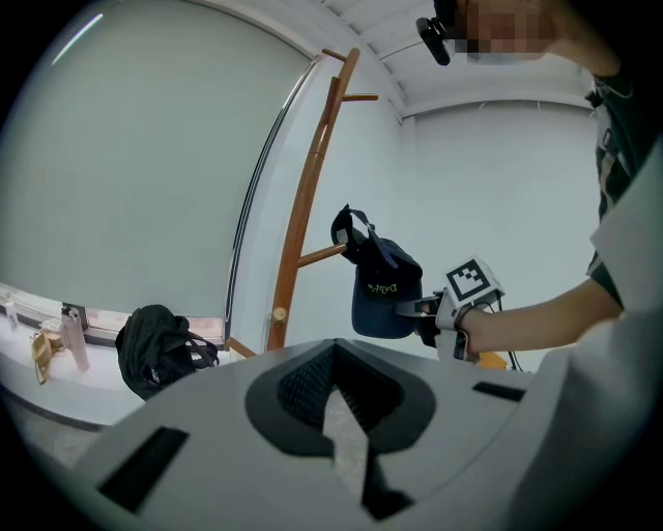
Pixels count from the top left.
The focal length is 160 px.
What distance is the point at (403, 318) from the camera at?
(A) 15.4 cm
(B) 30.0 cm
Answer: B
Quick sanity check: the side peg near (321, 253) more than 20 cm out from the camera?
(A) Yes
(B) No
Answer: A
Which one is less deep in the scene, the point at (421, 155) or the point at (315, 236)?
(A) the point at (421, 155)
(B) the point at (315, 236)
Answer: B
